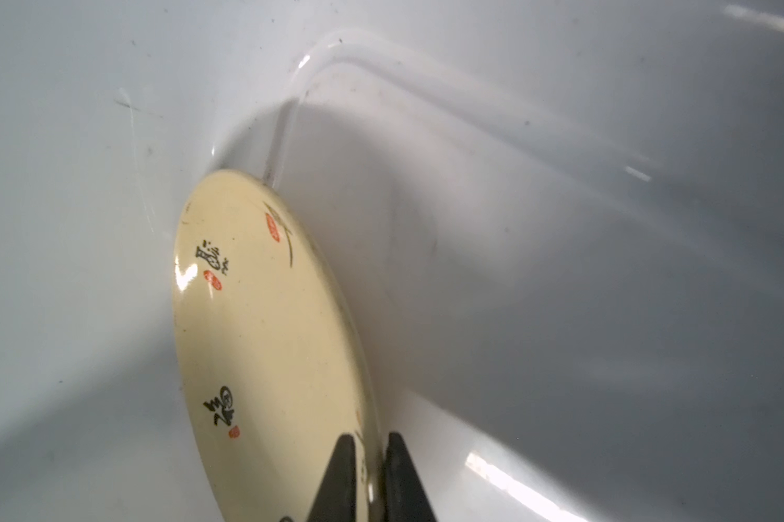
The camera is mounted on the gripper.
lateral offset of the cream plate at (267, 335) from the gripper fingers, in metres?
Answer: That's 0.04 metres to the left.
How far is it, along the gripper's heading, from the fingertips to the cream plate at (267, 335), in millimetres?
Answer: About 49 millimetres along the axis.
